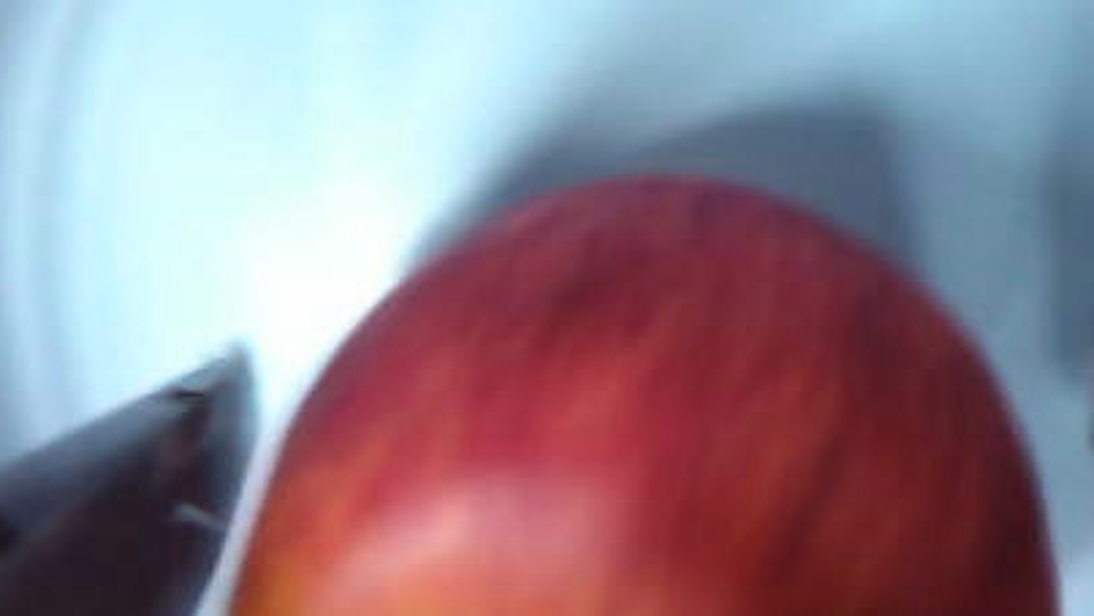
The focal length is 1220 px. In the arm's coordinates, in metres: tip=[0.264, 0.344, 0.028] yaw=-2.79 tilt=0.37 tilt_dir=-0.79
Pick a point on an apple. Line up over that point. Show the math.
Apple: at (655, 449)
Spot straight below the gripper: (679, 384)
Offset right in the picture ~ 0.006 m
Offset up in the picture ~ 0.007 m, ignoring height (the point only appears below the landing spot because of the viewpoint)
Picture right, in the arm's axes = (cos(yaw), sin(yaw)) = (cos(-2.79), sin(-2.79)) = (-0.939, -0.344)
Picture up, in the arm's axes = (-sin(yaw), cos(yaw)) = (0.344, -0.939)
Move = offset right * picture right + offset up * picture up = 0.006 * (-0.939, -0.344) + 0.007 * (0.344, -0.939) = (-0.003, -0.009) m
Goal = tip + move = (0.264, 0.344) + (-0.003, -0.009) = (0.261, 0.335) m
Distance to move = sqrt((-0.003)**2 + (-0.009)**2) = 0.009 m
Lined up before the move (within 0.02 m)? 0.009 < 0.02, so yes
